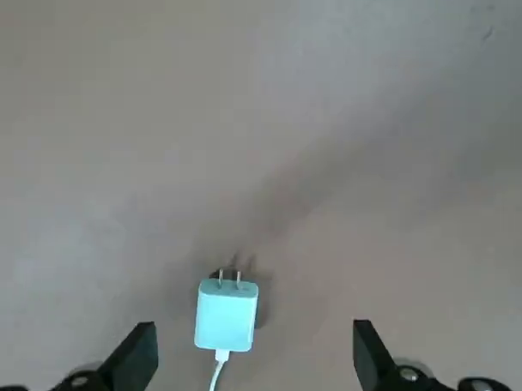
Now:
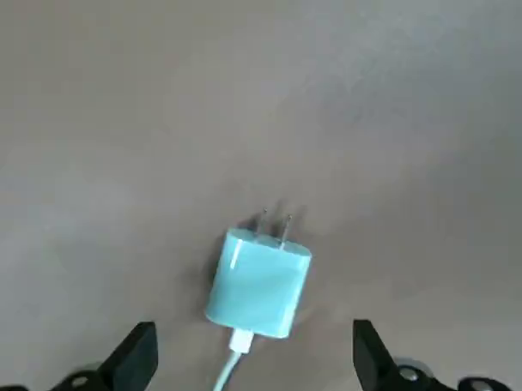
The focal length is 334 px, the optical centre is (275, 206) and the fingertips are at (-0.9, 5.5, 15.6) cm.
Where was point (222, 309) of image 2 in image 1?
[204, 338]
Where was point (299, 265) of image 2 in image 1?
[250, 304]
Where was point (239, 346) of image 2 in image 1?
[222, 358]
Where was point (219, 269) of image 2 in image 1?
[198, 310]
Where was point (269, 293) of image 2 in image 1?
[233, 324]
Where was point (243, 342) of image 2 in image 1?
[223, 356]
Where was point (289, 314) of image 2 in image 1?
[251, 334]
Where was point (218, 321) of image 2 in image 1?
[203, 346]
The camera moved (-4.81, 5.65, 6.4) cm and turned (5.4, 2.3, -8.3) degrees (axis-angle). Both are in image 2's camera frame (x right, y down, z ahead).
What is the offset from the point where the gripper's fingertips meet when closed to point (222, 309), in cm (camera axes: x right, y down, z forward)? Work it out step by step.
Match in image 1: (204, 338)
Lens distortion: small
Corrected for the turn = (204, 338) rotated by (-5.4, -2.3, 8.3) degrees = (165, 364)
Shift in x = 165 - 222 = -57 px
Pixels from centre = 165 - 275 = -110 px
Depth = (focal length * move right - pixels from centre * move ahead) / shift = (334 * (-4.81) - (-110) * 6.4) / (-57) = (-1606.54 - (-704)) / (-57) = -902.54 / (-57) = 15.8 cm
Right of the camera = (x - centre x) * depth / focal length = (222 - 275) * 15.8 / 334 = -2.5 cm
Down from the camera = (y - centre y) * depth / focal length = (309 - 206) * 15.8 / 334 = 4.9 cm
Offset = (right, down, depth) - fingertips = (-2.5, 4.9, 15.8) - (-0.9, 5.5, 15.6) = (-1.6, -0.6, 0.2) cm
Between the fingers? yes
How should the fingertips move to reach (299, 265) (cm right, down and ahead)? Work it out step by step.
Match in image 1: (250, 304)
Lens distortion: small
Corrected for the turn = (250, 304) rotated by (-5.4, -2.3, 8.3) degrees = (219, 334)
Shift in x = 219 - 299 = -80 px
Pixels from centre = 219 - 275 = -56 px
Depth = (focal length * move right - pixels from centre * move ahead) / shift = (334 * (-4.81) - (-56) * 6.4) / (-80) = (-1606.54 - (-358.4)) / (-80) = -1248.14 / (-80) = 15.6 cm
Right of the camera = (x - centre x) * depth / focal length = (299 - 275) * 15.6 / 334 = 1.1 cm
Down from the camera = (y - centre y) * depth / focal length = (265 - 206) * 15.6 / 334 = 2.8 cm
Offset = (right, down, depth) - fingertips = (1.1, 2.8, 15.6) - (-0.9, 5.5, 15.6) = (2.0, -2.7, 0.0) cm
Between the fingers? no
